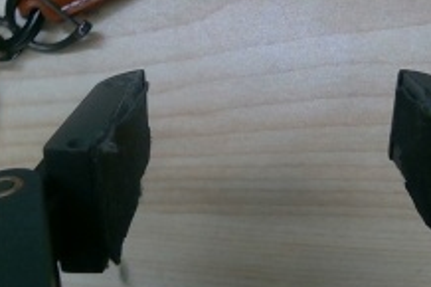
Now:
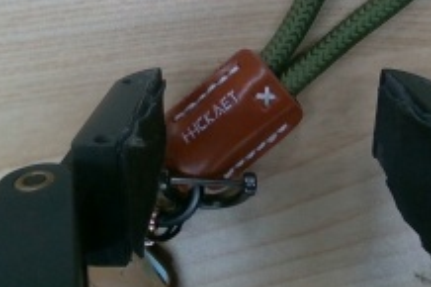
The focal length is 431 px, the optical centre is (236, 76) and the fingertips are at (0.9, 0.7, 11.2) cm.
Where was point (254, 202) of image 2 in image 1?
[87, 56]
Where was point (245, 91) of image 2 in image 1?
out of view
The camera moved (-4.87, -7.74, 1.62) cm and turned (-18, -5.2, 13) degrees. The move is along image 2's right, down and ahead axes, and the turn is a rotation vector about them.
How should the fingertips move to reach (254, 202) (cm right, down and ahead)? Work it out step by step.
In image 1: (87, 56)
Lens distortion: small
With the camera's turn undone = (87, 56) rotated by (18, 5.2, -13) degrees = (107, -51)
Parallax in y = -51 - 202 = -253 px
Pixels from centre = -51 - 76 = -127 px
Depth = (focal length · move down - pixels from centre · move ahead) / parallax = (431 · (-7.74) - (-127) · 1.62) / (-253) = (-3335.94 - (-205.74)) / (-253) = -3130.2 / (-253) = 12.4 cm
Right of the camera = (x - centre x) · depth / focal length = (254 - 236) · 12.4 / 431 = 0.5 cm
Down from the camera = (y - centre y) · depth / focal length = (202 - 76) · 12.4 / 431 = 3.6 cm
Offset = (right, down, depth) - fingertips = (0.5, 3.6, 12.4) - (0.9, 0.7, 11.2) = (-0.4, 2.9, 1.2) cm
Between the fingers? no
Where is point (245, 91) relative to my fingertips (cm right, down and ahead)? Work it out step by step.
In image 1: out of view, so can't triangulate
Depth by eye ≈ 10.7 cm
Right of the camera = (x - centre x) · depth / focal length = (245 - 236) · 10.7 / 431 = 0.2 cm
Down from the camera = (y - centre y) · depth / focal length = (91 - 76) · 10.7 / 431 = 0.4 cm
Offset = (right, down, depth) - fingertips = (0.2, 0.4, 10.7) - (0.9, 0.7, 11.2) = (-0.7, -0.3, -0.5) cm
Between the fingers? yes
